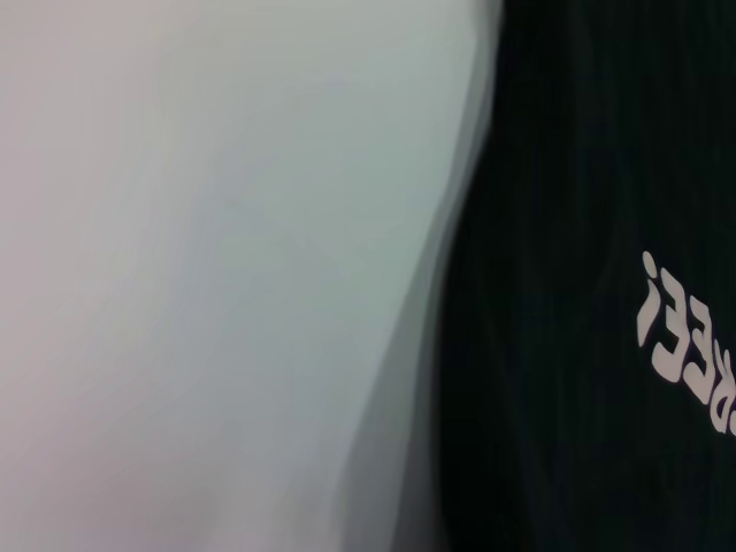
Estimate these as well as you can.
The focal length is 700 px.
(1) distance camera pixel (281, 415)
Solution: 16.5 centimetres.
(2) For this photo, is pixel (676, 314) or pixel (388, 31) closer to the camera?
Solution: Pixel (388, 31).
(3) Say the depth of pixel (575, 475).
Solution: 25.7 centimetres.
